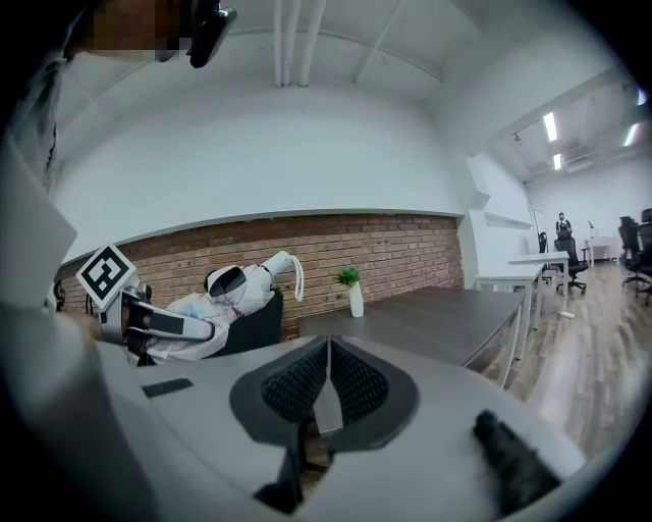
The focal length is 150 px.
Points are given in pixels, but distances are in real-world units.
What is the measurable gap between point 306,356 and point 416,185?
1540 millimetres

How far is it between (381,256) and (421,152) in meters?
1.218

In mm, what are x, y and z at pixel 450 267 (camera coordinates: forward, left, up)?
(1402, -1321, -73)

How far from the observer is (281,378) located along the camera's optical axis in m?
0.064

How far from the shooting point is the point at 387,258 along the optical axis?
1202 mm

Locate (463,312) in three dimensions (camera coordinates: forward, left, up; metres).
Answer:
(0.594, -0.664, -0.255)

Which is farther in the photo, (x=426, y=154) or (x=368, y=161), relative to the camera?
(x=426, y=154)

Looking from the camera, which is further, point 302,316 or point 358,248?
point 358,248

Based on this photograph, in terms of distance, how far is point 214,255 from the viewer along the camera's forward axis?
2.965ft

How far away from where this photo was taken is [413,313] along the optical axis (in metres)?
0.751

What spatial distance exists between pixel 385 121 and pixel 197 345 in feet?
6.497

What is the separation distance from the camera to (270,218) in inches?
39.71

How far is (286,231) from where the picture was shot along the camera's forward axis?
3.380 feet

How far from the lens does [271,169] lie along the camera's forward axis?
0.893 metres

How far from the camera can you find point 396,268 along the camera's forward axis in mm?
1217

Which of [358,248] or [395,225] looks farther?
[395,225]

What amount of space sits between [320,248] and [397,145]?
1234mm
